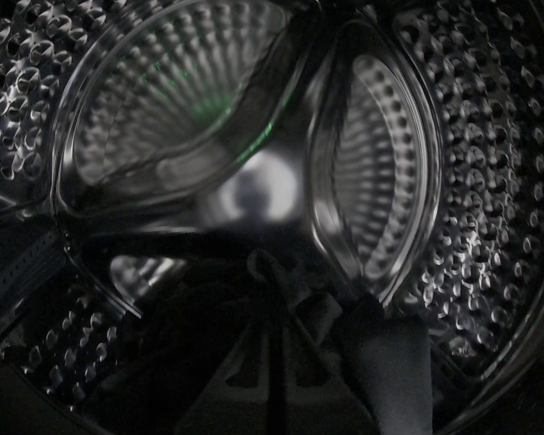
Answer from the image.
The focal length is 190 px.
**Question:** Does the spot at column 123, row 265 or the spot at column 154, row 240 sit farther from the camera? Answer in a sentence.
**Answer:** Looking at the spot at column 123, row 265 and the spot at column 154, row 240, the one further back is the spot at column 123, row 265.

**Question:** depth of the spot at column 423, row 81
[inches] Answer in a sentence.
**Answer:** Measured from the camera, the spot at column 423, row 81 is 6 in away.

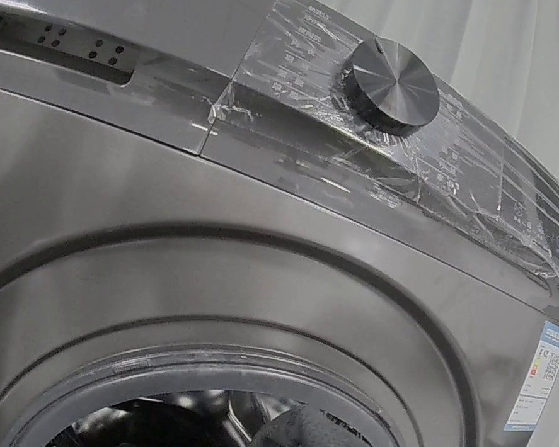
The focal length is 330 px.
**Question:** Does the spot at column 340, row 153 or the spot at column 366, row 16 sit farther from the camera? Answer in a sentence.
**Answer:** Looking at the spot at column 340, row 153 and the spot at column 366, row 16, the one further back is the spot at column 366, row 16.

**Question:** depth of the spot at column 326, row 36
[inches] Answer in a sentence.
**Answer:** Measured from the camera, the spot at column 326, row 36 is 7 in away.

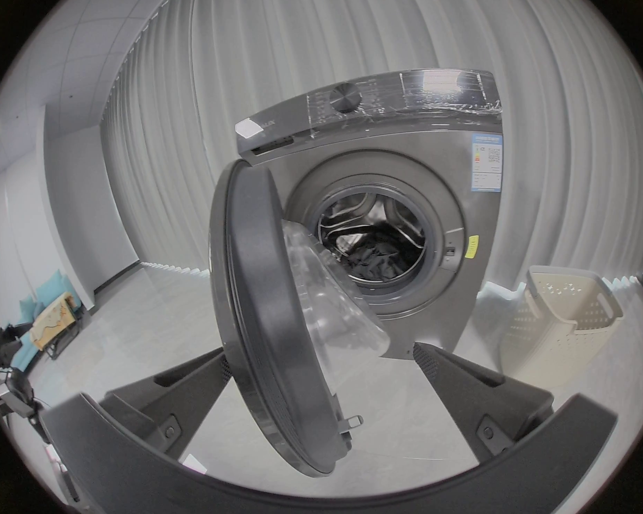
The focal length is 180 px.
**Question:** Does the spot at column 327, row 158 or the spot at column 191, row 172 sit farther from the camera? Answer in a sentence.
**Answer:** Looking at the spot at column 327, row 158 and the spot at column 191, row 172, the one further back is the spot at column 191, row 172.

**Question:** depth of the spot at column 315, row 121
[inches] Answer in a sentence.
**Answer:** Measured from the camera, the spot at column 315, row 121 is 12 in away.

